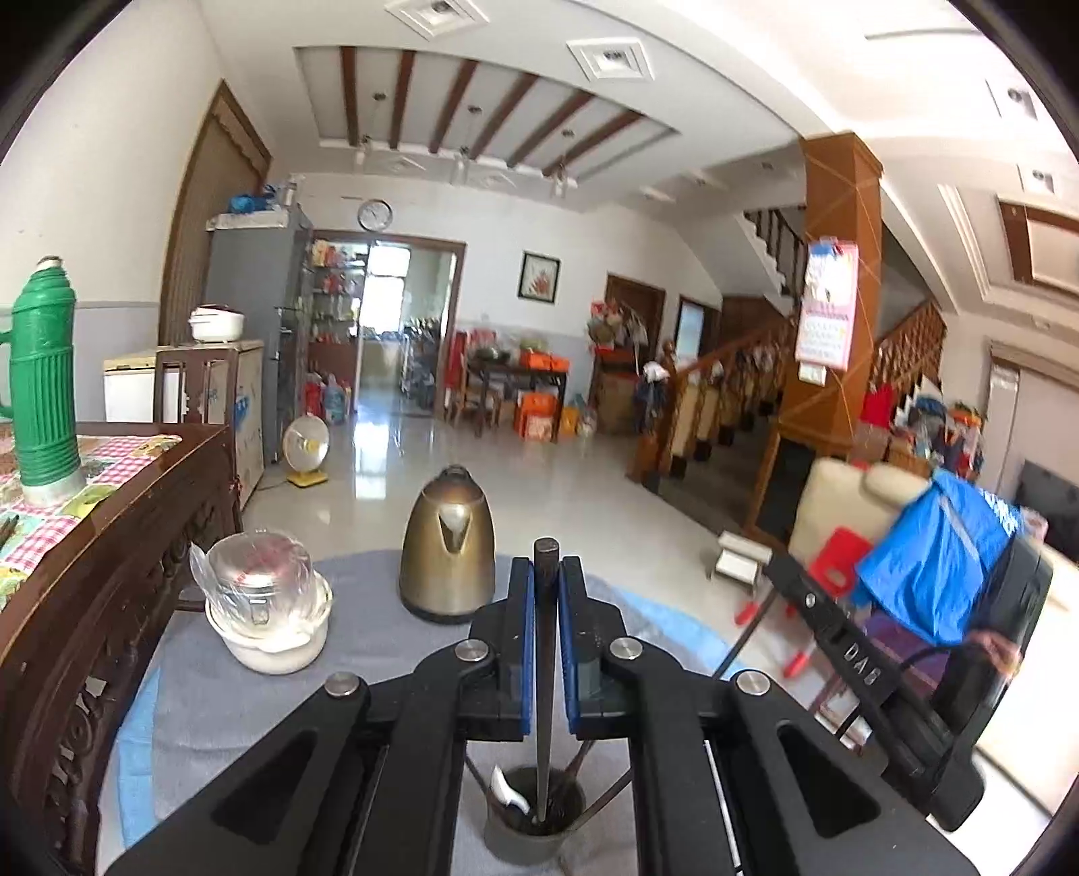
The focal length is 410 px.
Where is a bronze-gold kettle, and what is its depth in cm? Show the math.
Position in the image: (448, 544)
Opposite edges: (402, 544), (494, 544)
Size in pixels = 494 − 402 = 92 px
True size ≈ 13.9 cm
Distance from the camera = focal length × true size / size in pixels = 410 × 13.9 / 92 = 61.9 cm
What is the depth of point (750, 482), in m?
2.78
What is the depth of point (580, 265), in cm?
463.7
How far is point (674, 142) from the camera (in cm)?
231.9
